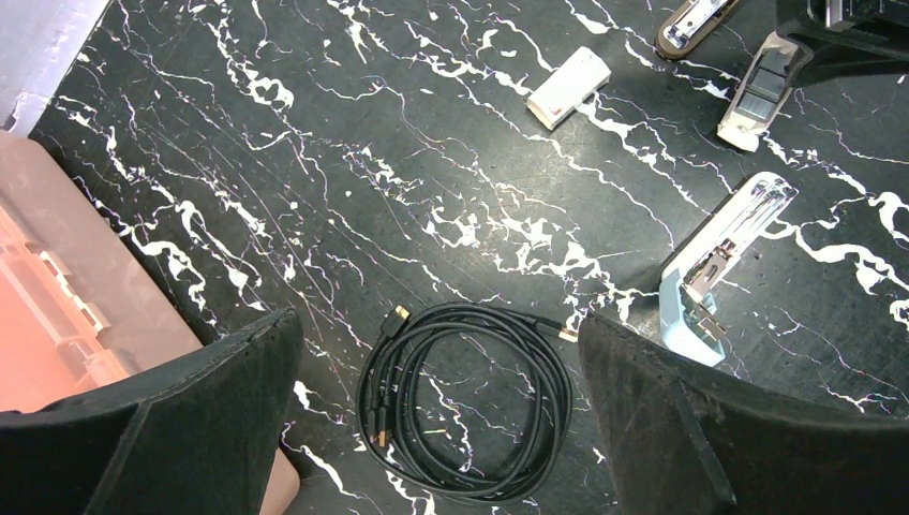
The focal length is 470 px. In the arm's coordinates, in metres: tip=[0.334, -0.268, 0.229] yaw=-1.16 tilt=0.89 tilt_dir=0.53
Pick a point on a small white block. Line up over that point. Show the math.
Small white block: at (582, 74)
Spot straight below the gripper: (484, 286)
Error right in the image ≈ 0.071 m
Error up in the image ≈ 0.151 m
Image right, in the arm's axes = (cos(yaw), sin(yaw)) = (cos(-1.16), sin(-1.16)) = (0.399, -0.917)
Image up, in the arm's axes = (-sin(yaw), cos(yaw)) = (0.917, 0.399)
Move = error right * image right + error up * image up = 0.071 * (0.399, -0.917) + 0.151 * (0.917, 0.399) = (0.167, -0.005) m
Goal = tip + move = (0.334, -0.268) + (0.167, -0.005) = (0.501, -0.273) m
Distance to move = sqrt(0.167^2 + (-0.005)^2) = 0.167 m
Already lined up (within 0.02 m)? 0.167 >= 0.02, so no
